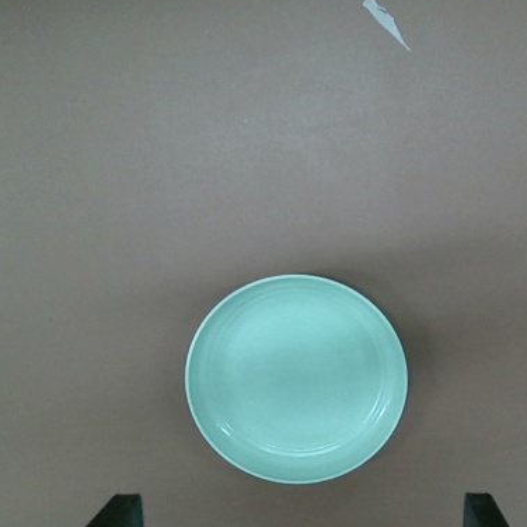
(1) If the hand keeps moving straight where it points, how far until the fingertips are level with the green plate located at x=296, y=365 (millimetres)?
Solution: 338 mm
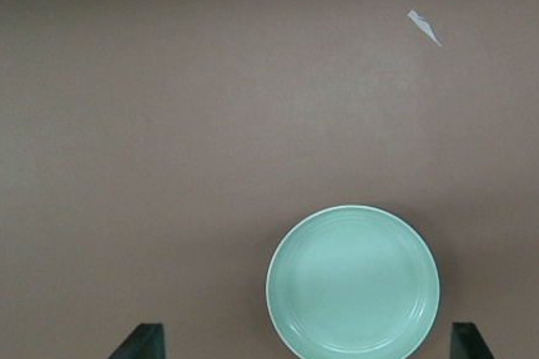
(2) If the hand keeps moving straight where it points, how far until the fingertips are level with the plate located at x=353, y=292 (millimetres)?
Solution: 396 mm
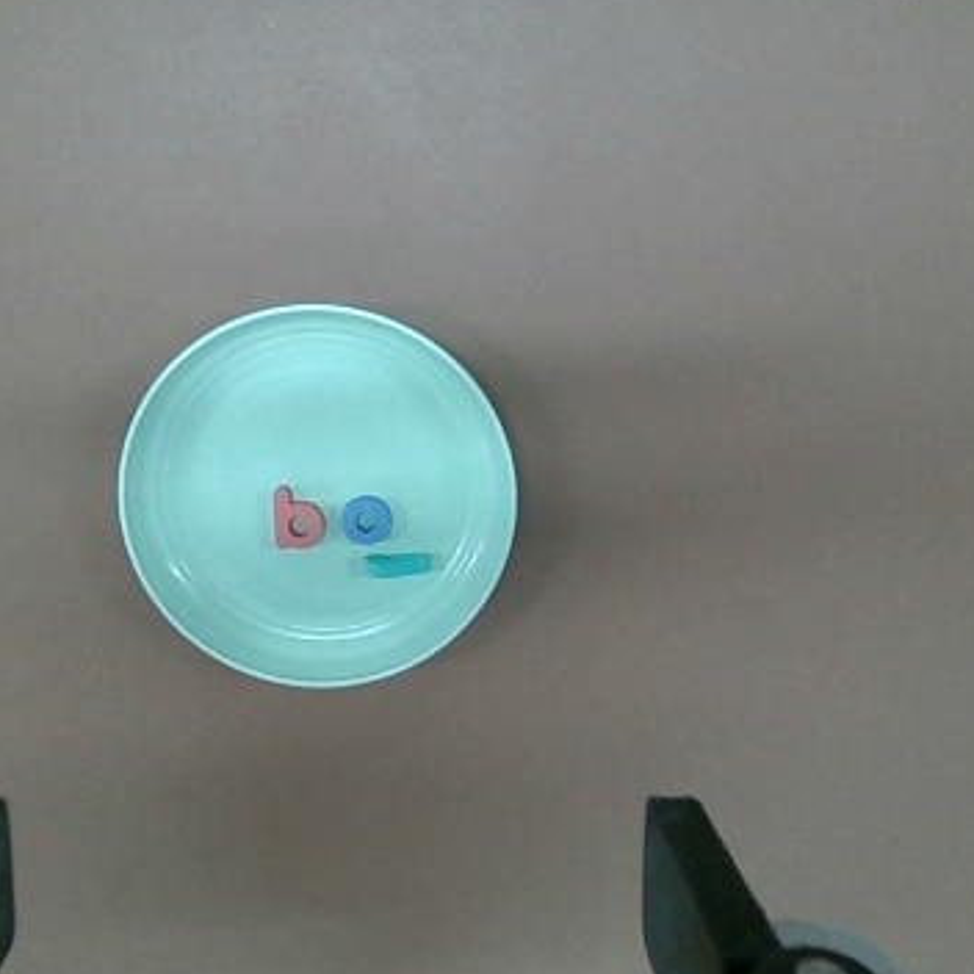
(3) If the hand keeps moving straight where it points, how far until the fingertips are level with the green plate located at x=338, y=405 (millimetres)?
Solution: 384 mm
